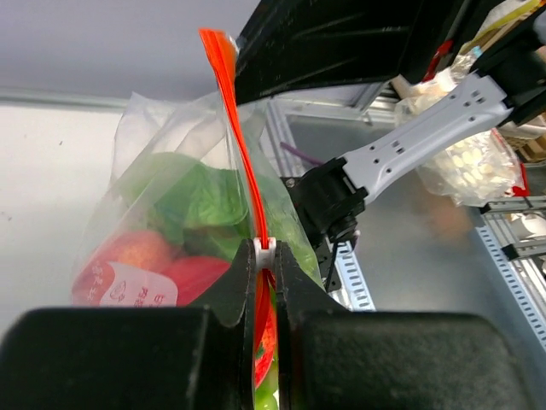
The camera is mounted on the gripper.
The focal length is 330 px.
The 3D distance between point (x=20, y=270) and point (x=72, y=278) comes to 2in.
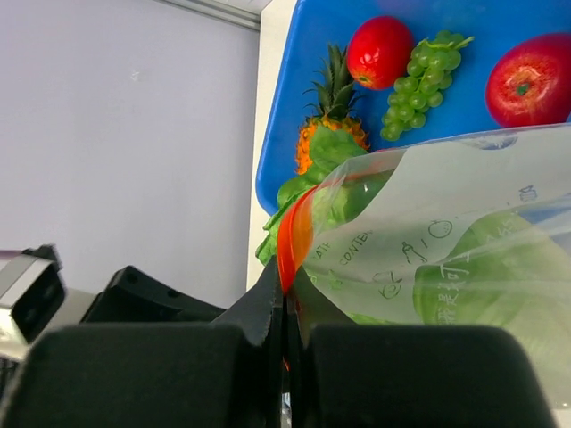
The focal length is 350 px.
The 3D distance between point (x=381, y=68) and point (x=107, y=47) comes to 24in.
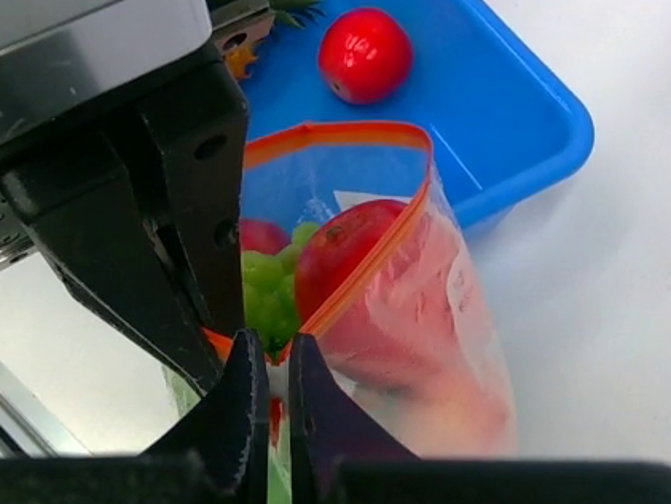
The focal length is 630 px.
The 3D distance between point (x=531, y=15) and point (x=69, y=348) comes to 21in.
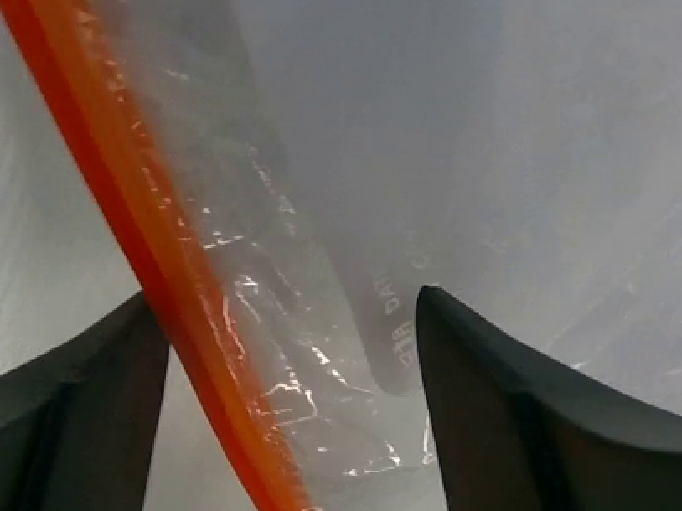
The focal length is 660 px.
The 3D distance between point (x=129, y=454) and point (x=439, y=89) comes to 4in.
